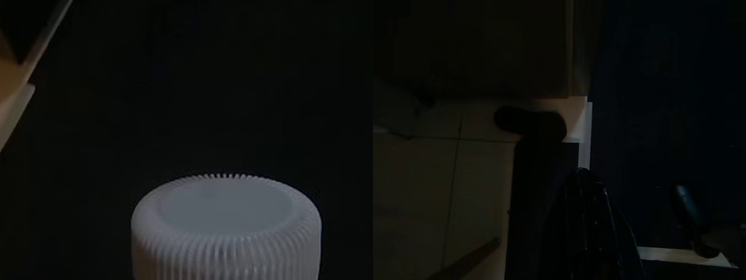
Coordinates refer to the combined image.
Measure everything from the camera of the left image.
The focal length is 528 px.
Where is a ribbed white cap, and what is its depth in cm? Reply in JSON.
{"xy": [225, 253], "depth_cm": 6.7}
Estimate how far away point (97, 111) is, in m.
0.57
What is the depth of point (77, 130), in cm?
57.1
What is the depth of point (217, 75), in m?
0.59
